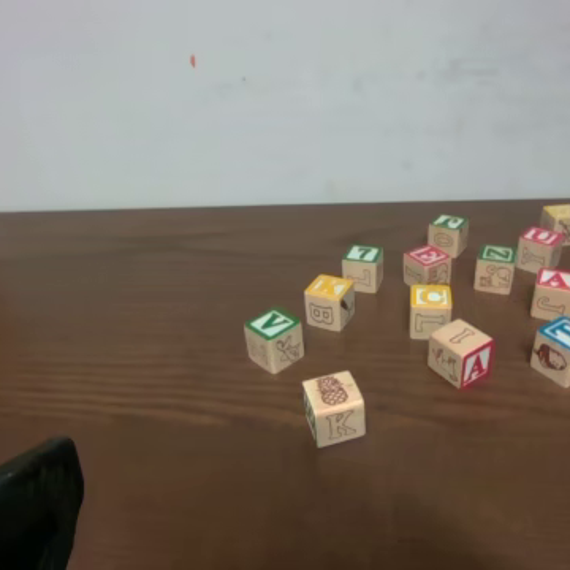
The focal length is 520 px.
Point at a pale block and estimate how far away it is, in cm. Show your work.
Pixel: (330, 295)
Edge pixels: (329, 276), (329, 330)
Apparent span = 330 − 276 = 54 px
True span ≈ 4.2 cm
Distance from the camera = focal length × true span ÷ apparent span = 520 × 4.2 ÷ 54 = 40.4 cm
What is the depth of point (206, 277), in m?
0.49
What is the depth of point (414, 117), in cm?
56.6
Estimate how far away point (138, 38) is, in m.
0.54
